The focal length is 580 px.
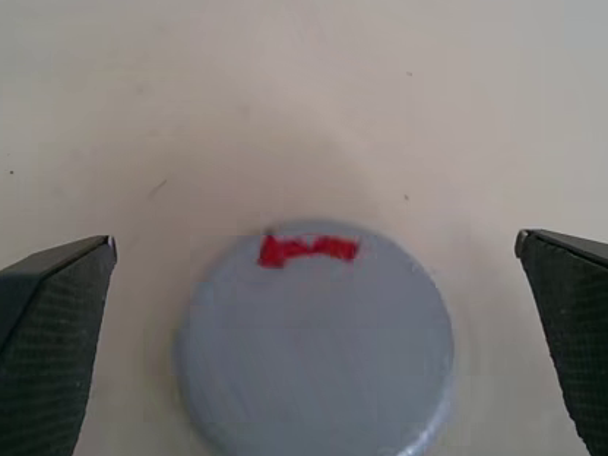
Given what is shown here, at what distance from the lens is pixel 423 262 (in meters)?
0.114

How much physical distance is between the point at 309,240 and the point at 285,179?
2.8cm

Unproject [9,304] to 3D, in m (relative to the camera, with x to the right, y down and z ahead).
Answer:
(-0.035, 0.009, 0.066)

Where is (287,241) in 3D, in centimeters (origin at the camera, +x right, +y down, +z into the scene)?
(-0.4, 0.3, 11.8)

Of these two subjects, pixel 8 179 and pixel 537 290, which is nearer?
pixel 537 290

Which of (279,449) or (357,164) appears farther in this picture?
(357,164)

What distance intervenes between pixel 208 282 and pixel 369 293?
0.099 ft

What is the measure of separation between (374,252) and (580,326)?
40 mm

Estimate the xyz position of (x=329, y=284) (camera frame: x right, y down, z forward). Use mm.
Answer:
(4, 10, 107)

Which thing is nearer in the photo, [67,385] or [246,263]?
[67,385]

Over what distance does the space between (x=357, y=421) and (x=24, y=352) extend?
0.162ft

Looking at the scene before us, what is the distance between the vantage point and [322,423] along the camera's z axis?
88 mm

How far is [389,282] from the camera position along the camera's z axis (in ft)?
0.350

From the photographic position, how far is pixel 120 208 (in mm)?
137

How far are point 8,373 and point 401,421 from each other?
0.185ft

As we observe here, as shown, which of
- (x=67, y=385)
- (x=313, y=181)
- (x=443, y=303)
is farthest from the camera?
(x=313, y=181)

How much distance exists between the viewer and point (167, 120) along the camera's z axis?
16.2 centimetres

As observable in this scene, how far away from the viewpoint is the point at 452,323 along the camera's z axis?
0.104m

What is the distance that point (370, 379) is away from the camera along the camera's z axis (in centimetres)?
9.3

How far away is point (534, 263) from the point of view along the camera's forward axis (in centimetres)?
9.5

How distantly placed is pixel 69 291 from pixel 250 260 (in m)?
0.041

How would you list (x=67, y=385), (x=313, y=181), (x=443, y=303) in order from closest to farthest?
(x=67, y=385)
(x=443, y=303)
(x=313, y=181)

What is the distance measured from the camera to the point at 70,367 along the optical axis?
0.078 m
